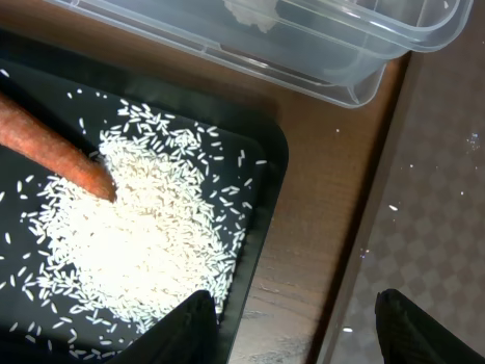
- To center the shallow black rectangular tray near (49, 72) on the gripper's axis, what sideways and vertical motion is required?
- Go 6.0 inches left and 1.8 inches up.
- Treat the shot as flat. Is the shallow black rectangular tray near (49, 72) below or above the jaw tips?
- In the shot, the shallow black rectangular tray near (49, 72) is above the jaw tips.
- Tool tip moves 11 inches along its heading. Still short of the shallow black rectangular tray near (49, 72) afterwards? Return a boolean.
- False
